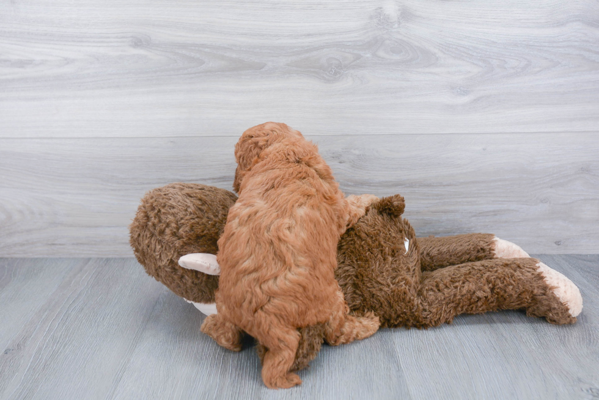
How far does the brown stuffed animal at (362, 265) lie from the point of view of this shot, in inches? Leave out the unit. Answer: 25.0
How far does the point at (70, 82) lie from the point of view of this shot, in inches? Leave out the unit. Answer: 29.5
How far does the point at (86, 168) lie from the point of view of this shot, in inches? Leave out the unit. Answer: 30.9
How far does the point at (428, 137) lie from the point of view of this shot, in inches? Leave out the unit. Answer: 29.6
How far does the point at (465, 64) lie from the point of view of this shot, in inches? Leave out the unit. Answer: 28.6
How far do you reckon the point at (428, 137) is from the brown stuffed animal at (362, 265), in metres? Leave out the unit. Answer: 0.227
